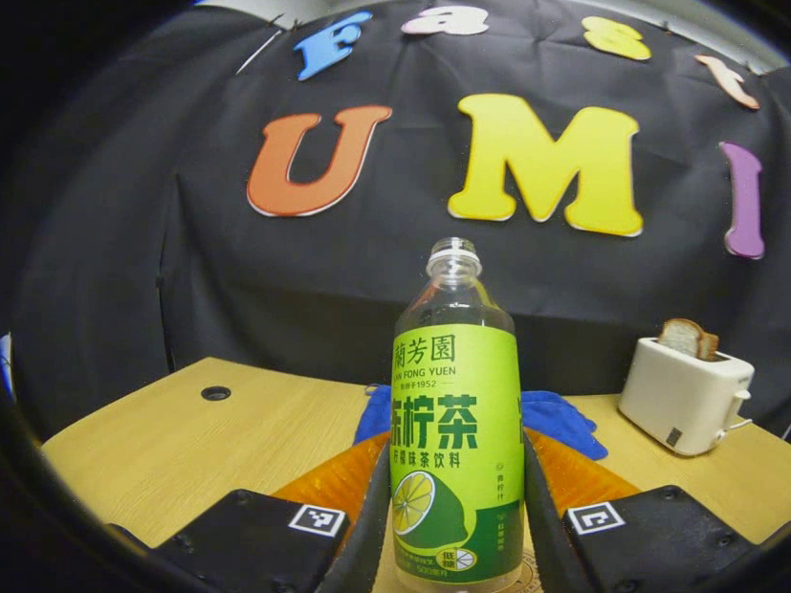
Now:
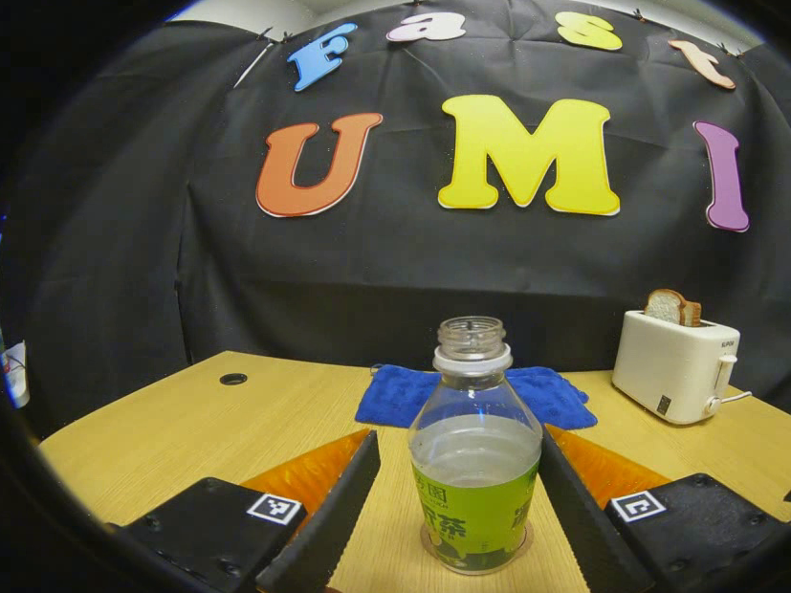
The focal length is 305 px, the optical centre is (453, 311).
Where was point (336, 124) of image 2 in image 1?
[339, 117]
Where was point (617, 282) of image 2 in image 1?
[632, 308]
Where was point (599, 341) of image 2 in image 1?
[608, 367]
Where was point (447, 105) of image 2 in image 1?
[463, 103]
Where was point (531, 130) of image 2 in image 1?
[554, 137]
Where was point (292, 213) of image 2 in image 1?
[285, 212]
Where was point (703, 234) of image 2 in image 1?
[719, 260]
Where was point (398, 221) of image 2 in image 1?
[402, 228]
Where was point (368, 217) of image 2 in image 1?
[369, 222]
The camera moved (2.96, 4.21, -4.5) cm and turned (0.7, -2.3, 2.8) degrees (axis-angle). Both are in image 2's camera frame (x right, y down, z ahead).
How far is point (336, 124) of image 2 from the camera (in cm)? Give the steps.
Same point in image 1: (339, 117)
Lens distortion: too large to triangulate
Estimated depth ≈ 50.4 cm
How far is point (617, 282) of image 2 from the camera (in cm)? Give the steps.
Same point in image 1: (632, 308)
Lens distortion: too large to triangulate
Estimated depth ≈ 50.6 cm
